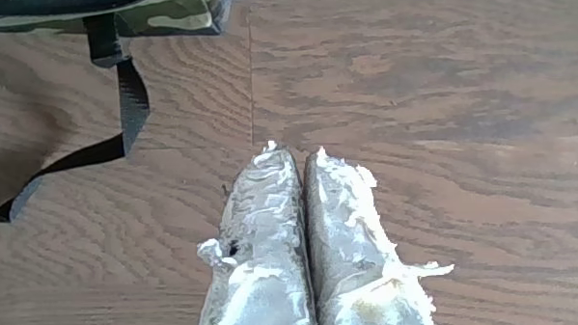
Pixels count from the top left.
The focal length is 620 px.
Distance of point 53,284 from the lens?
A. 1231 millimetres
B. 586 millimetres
B
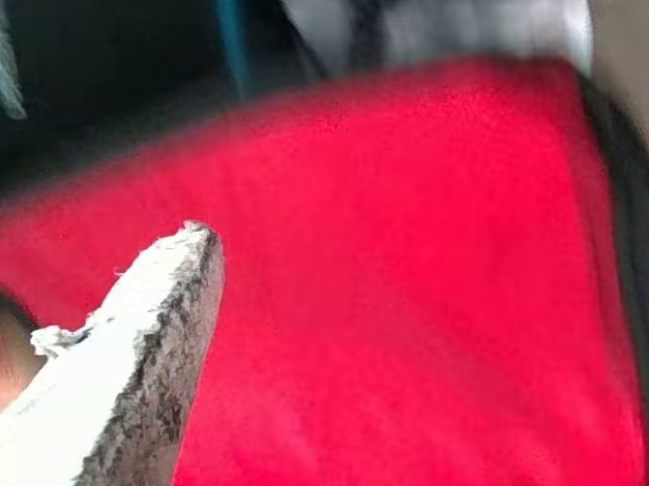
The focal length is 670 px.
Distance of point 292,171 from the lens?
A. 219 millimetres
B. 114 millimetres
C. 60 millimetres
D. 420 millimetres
A
